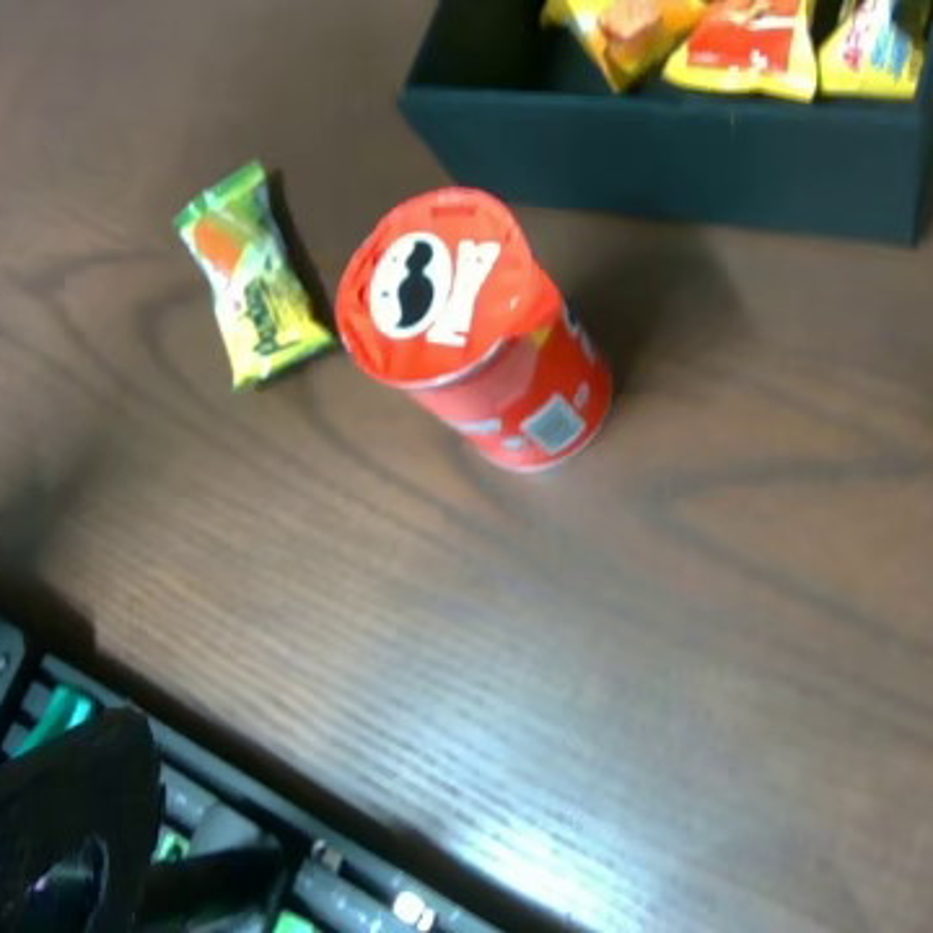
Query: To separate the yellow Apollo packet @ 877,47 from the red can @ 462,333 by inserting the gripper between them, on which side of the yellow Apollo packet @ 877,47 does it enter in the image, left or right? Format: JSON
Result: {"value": "left"}
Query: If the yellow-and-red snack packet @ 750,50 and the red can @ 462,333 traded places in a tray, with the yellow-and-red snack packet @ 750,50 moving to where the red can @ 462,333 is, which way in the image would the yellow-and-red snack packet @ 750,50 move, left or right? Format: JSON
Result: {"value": "left"}
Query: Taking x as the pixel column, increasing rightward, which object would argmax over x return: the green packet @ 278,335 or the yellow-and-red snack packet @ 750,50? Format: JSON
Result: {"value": "the yellow-and-red snack packet"}
